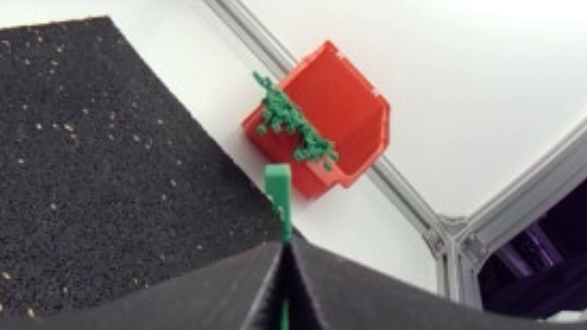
The point at (82, 223) vs the point at (416, 249), which is nearer the lens?
=> The point at (82, 223)
the camera and the point at (91, 268) more than 40 centimeters apart?
=> No
How far away does the point at (91, 298) sit from the point where this was shot? Answer in centimetres.
=> 27.4 centimeters
